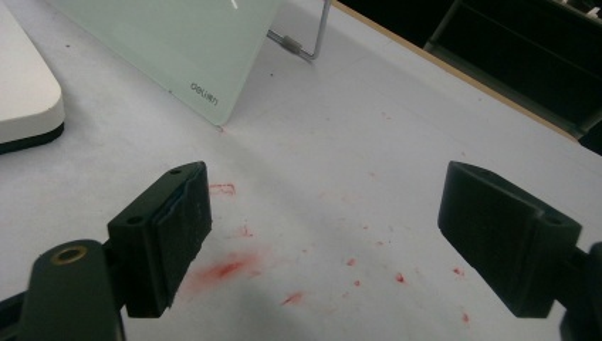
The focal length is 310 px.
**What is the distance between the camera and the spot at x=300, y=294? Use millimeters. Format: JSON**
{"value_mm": 137}

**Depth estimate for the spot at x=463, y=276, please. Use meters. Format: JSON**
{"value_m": 0.174}

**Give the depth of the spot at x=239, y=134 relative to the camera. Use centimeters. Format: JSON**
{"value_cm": 19.6}

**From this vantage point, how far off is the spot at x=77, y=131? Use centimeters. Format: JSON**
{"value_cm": 16.1}

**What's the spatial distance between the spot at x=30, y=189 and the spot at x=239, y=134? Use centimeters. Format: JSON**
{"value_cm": 10.5}

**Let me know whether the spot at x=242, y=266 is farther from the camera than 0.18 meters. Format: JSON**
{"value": false}

